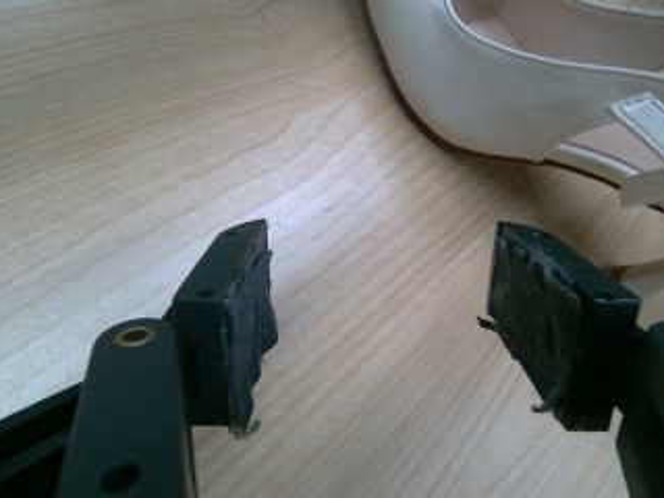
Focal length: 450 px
- The spot at (611, 152) — depth?
- approximately 5.7 in
- Give the depth of the spot at (540, 44) relative to the camera.
- approximately 7.7 in
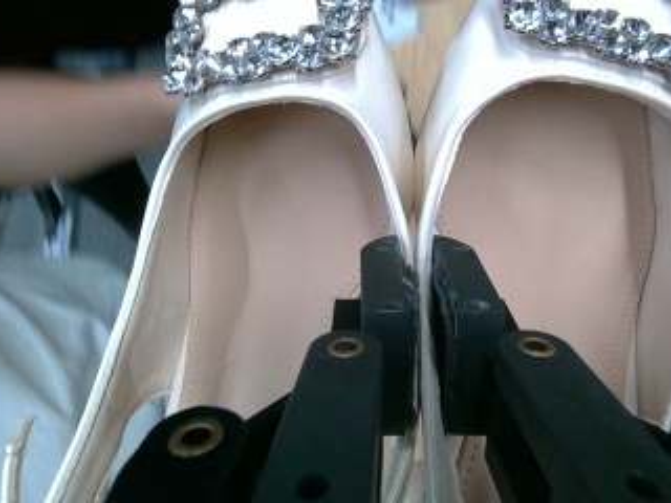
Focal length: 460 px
- The spot at (302, 68) — depth?
- approximately 5.4 in
- Give the depth of the spot at (544, 55) relative to the camera.
- approximately 4.9 in
